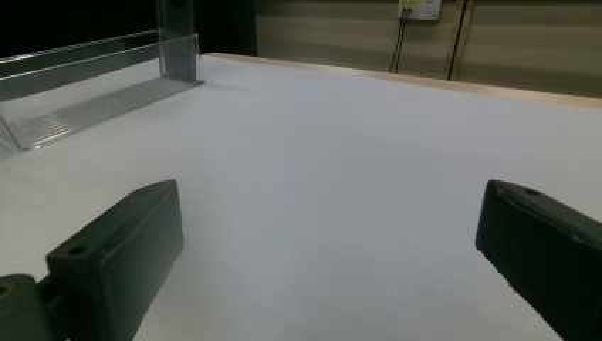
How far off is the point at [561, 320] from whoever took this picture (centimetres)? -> 6.9 centimetres
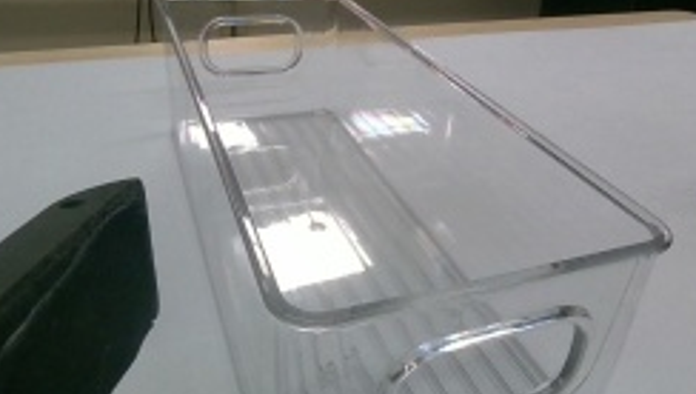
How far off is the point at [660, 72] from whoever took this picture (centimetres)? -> 47.8 centimetres
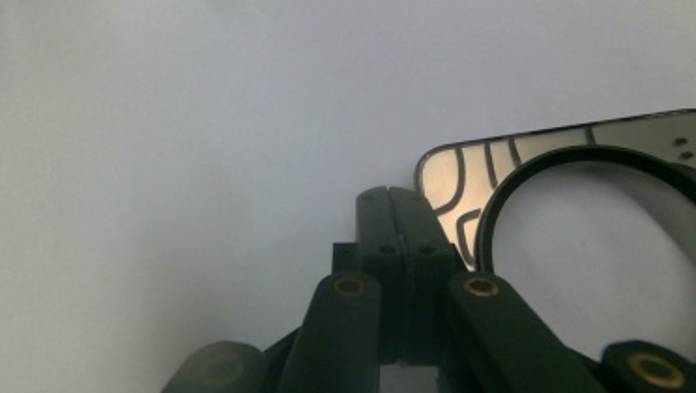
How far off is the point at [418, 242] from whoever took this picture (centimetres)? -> 7.6 centimetres
